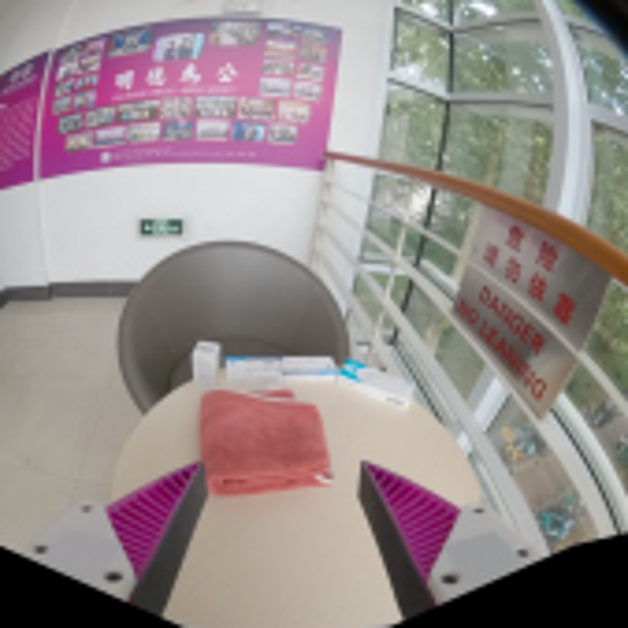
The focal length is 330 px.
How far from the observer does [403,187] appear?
240.1 cm

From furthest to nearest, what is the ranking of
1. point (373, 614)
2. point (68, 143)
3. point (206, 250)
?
1. point (68, 143)
2. point (206, 250)
3. point (373, 614)

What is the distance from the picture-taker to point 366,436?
529 mm

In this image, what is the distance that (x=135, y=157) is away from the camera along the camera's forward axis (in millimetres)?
1829

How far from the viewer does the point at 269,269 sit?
1.23m

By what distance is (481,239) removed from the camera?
0.70 m

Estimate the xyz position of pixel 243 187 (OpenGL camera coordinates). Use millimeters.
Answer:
(-476, 897, -2131)

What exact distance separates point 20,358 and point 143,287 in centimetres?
144.3

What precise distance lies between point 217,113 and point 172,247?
3.426ft

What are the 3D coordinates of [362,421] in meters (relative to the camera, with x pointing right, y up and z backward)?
(0.089, -0.191, -0.559)

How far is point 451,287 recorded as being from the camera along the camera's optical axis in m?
2.50

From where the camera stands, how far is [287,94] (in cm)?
183.5

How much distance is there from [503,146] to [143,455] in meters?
2.45

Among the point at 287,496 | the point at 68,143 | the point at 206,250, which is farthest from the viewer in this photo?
the point at 68,143

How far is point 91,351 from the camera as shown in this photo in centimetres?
167.5

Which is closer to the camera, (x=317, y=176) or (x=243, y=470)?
(x=243, y=470)

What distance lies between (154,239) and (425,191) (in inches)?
85.26

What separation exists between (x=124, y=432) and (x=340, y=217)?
198.9cm

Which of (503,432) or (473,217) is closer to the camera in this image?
(503,432)

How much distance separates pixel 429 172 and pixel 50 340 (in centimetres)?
236.9

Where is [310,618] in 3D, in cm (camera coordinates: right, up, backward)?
(0.6, -34.5, -24.6)

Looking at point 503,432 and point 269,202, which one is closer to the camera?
point 503,432

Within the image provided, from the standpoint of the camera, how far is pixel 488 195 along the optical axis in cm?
63.9
